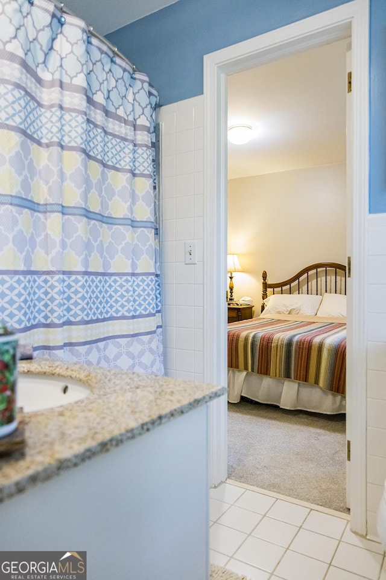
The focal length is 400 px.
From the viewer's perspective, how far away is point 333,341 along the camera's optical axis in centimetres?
312

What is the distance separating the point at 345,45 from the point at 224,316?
77.9 inches

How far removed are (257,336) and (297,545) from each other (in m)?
1.91

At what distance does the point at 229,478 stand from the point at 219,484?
10 centimetres

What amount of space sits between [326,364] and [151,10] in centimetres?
259

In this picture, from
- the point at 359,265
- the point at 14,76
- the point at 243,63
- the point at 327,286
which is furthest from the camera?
the point at 327,286

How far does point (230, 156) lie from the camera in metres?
4.84

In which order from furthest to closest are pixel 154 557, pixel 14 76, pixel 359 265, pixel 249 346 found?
1. pixel 249 346
2. pixel 359 265
3. pixel 14 76
4. pixel 154 557

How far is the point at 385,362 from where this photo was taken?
1.63 meters

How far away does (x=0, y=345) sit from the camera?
0.51 m

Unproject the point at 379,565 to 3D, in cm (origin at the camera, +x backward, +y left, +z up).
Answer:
(-150, -69, -102)

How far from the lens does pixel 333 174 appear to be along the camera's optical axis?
5.09m

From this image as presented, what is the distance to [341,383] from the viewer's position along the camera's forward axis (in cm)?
299

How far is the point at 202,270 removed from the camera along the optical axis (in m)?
2.08

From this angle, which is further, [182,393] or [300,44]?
[300,44]

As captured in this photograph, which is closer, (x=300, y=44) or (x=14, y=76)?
(x=14, y=76)

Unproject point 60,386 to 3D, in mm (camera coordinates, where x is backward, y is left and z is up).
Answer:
(-892, 292, -214)

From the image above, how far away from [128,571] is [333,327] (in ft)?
11.8

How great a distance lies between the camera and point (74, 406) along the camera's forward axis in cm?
65

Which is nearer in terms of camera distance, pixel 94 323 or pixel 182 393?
pixel 182 393

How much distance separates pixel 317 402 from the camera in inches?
124

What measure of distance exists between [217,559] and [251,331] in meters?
2.20

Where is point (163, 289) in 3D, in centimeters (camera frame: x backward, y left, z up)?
(-223, 16, 0)
